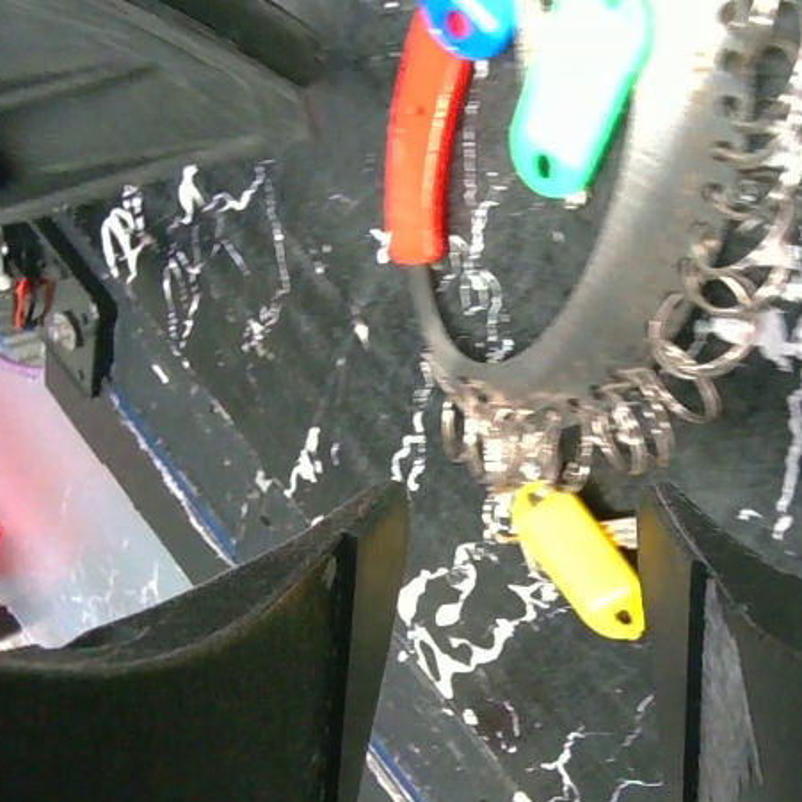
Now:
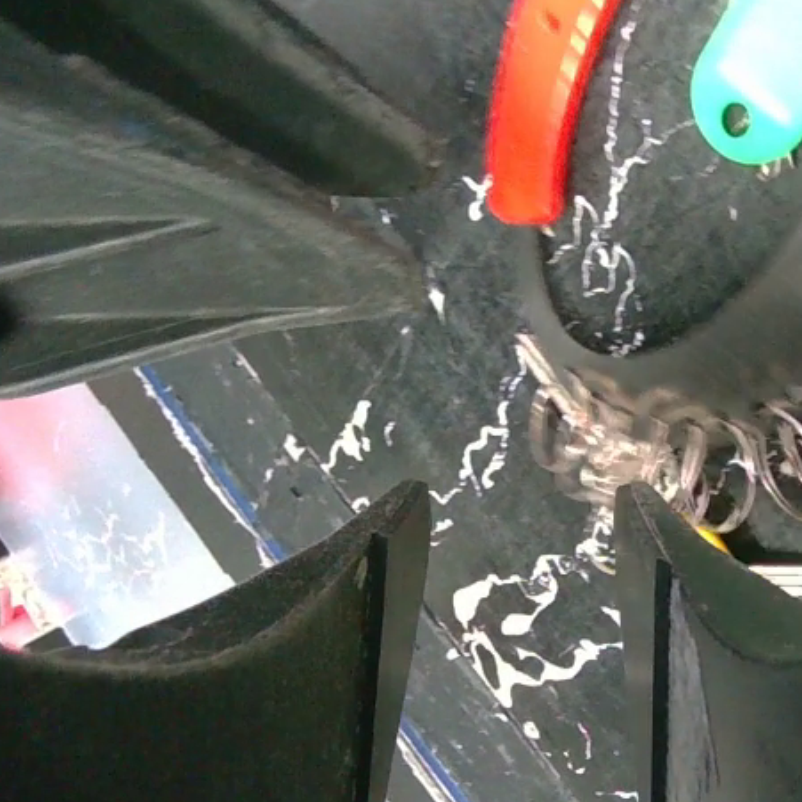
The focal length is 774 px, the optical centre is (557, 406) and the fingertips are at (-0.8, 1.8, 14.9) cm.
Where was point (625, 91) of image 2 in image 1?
[477, 152]
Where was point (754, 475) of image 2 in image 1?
[600, 447]
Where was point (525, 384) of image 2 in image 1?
[433, 395]
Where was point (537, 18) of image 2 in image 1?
[408, 107]
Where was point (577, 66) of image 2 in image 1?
[439, 138]
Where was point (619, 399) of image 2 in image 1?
[498, 398]
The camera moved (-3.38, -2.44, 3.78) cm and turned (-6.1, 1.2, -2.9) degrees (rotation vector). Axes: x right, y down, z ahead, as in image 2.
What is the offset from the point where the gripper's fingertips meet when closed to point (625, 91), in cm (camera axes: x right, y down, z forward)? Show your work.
Match in image 1: (477, 152)
Lens distortion: small
With the camera's turn undone = (477, 152) rotated by (6.1, -1.2, 2.9) degrees = (473, 52)
Parallax in x = 473 - 625 = -152 px
Pixels from centre = 473 - 557 = -84 px
Depth = (focal length * move right - pixels from centre * move ahead) / parallax = (774 * (-3.38) - (-84) * 3.78) / (-152) = (-2616.12 - (-317.52)) / (-152) = -2298.6 / (-152) = 15.1 cm
Right of the camera = (x - centre x) * depth / focal length = (625 - 557) * 15.1 / 774 = 1.3 cm
Down from the camera = (y - centre y) * depth / focal length = (91 - 406) * 15.1 / 774 = -6.1 cm
Offset = (right, down, depth) - fingertips = (1.3, -6.1, 15.1) - (-0.8, 1.8, 14.9) = (2.1, -7.9, 0.2) cm
If I closed now, would that point be between the fingertips? no
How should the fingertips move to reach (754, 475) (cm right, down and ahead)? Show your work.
Match in image 1: (600, 447)
Lens distortion: small
With the camera's turn undone = (600, 447) rotated by (6.1, -1.2, 2.9) degrees = (584, 366)
Parallax in x = 584 - 754 = -170 px
Pixels from centre = 584 - 557 = 27 px
Depth = (focal length * move right - pixels from centre * move ahead) / parallax = (774 * (-3.38) - 27 * 3.78) / (-170) = (-2616.12 - 102.06) / (-170) = -2718.18 / (-170) = 16.0 cm
Right of the camera = (x - centre x) * depth / focal length = (754 - 557) * 16.0 / 774 = 4.1 cm
Down from the camera = (y - centre y) * depth / focal length = (475 - 406) * 16.0 / 774 = 1.4 cm
Offset = (right, down, depth) - fingertips = (4.1, 1.4, 16.0) - (-0.8, 1.8, 14.9) = (4.9, -0.4, 1.1) cm
If I closed now, would that point be between the fingertips? maybe
